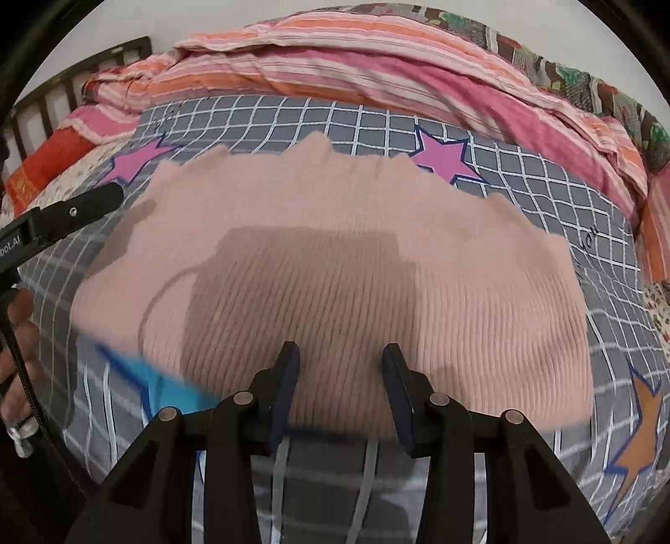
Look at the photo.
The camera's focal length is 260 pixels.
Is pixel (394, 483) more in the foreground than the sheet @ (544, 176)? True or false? True.
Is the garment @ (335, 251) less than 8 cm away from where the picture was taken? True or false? False.
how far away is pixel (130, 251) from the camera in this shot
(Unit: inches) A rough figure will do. The camera is 6 in from pixel (130, 251).
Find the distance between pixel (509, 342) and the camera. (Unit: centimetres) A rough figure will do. It's 12 cm away.
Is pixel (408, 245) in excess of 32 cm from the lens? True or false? False.
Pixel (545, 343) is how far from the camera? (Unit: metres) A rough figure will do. 0.11 m from the camera.
